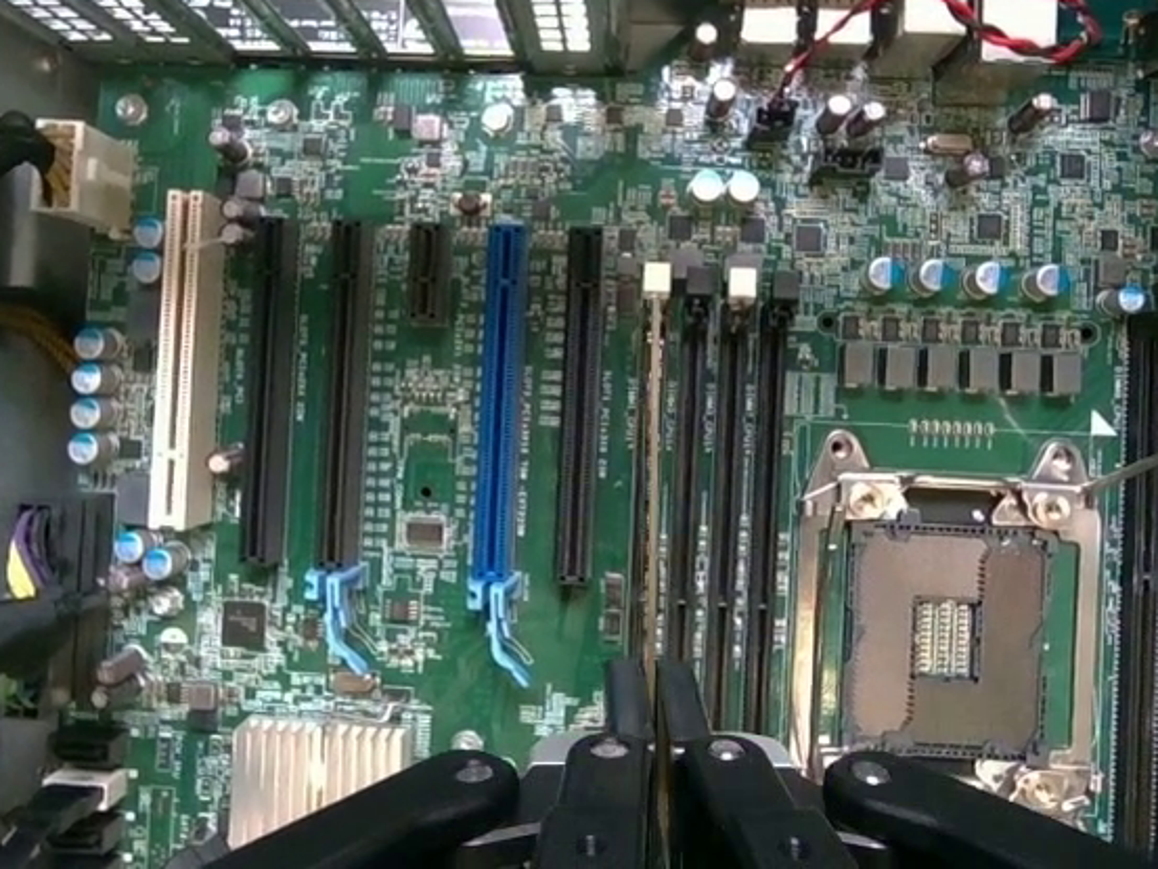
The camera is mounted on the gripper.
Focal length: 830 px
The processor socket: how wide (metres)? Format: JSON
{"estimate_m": 0.049}

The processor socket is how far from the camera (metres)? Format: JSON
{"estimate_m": 0.209}

